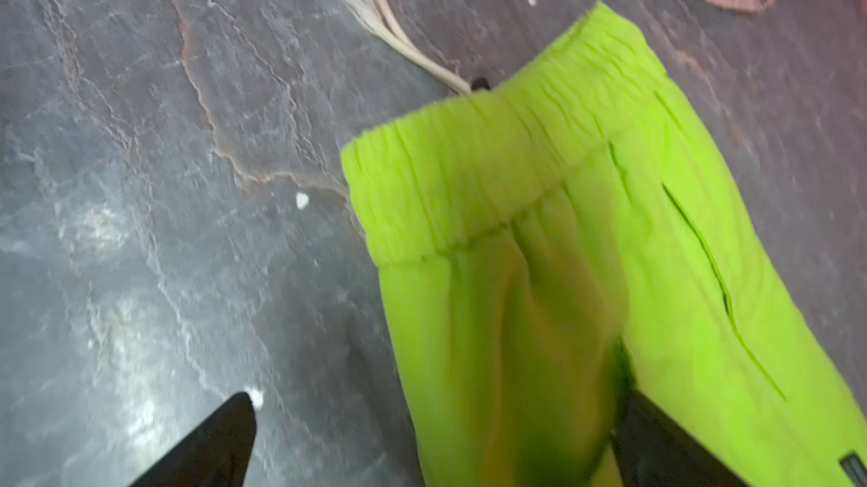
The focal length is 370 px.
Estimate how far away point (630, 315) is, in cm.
18.4
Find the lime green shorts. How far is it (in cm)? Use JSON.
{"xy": [623, 213], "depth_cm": 17.9}
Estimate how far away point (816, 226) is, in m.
0.281
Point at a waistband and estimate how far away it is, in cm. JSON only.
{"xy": [459, 164], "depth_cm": 13.2}
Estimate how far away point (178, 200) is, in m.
0.156
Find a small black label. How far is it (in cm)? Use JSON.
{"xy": [853, 464], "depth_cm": 21.3}
